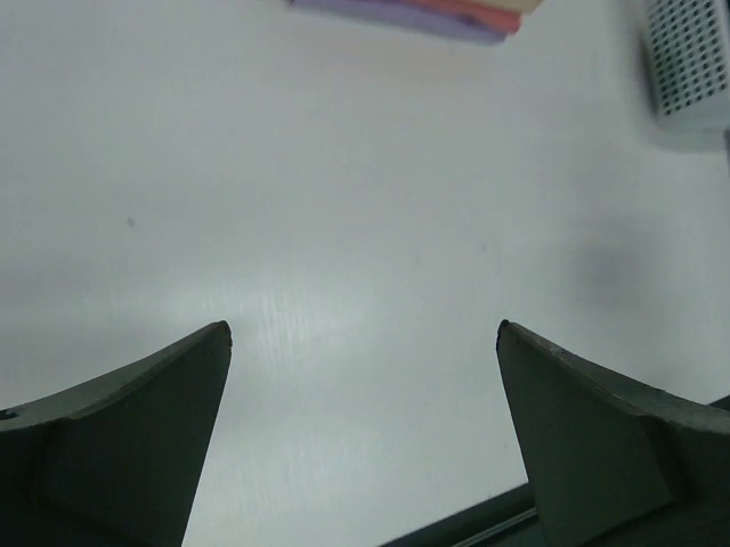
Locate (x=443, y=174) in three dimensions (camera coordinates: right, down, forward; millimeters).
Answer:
(71, -99, 402)

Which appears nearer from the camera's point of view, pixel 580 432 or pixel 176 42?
pixel 580 432

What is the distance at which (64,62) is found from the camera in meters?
0.285

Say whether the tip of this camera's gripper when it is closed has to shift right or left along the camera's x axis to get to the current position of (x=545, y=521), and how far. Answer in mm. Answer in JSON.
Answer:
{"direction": "right", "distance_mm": 47}

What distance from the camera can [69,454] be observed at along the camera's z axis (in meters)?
0.070

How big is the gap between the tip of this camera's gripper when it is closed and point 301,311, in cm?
19.8

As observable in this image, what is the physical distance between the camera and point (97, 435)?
77 millimetres

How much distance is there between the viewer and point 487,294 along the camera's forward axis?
423mm

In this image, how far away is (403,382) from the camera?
1.237ft

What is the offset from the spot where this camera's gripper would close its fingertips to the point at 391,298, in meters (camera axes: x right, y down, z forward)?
(0.024, -0.006, 0.226)

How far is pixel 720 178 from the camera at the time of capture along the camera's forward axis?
2.085 feet

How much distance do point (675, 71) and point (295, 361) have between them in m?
0.591

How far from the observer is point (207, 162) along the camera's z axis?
0.316 m

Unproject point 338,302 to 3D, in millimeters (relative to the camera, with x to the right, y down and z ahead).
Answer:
(-21, 14, 354)

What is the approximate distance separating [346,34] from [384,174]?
0.123m

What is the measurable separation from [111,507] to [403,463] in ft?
1.054

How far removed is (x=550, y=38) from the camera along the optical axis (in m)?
0.486

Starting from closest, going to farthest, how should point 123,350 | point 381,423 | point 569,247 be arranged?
point 123,350 → point 381,423 → point 569,247

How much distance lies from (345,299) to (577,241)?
0.283m

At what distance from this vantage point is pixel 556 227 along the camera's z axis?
46.8 centimetres

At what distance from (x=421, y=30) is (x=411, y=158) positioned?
0.129 meters

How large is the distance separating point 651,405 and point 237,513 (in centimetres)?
30.7

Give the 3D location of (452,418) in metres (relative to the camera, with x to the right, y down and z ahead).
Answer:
(0.078, 0.119, 0.397)

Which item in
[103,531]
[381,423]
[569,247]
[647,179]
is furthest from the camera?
[647,179]

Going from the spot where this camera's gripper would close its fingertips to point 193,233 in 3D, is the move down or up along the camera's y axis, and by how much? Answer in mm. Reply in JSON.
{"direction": "up", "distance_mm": 53}

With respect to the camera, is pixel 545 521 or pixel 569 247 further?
pixel 569 247

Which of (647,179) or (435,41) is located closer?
(435,41)
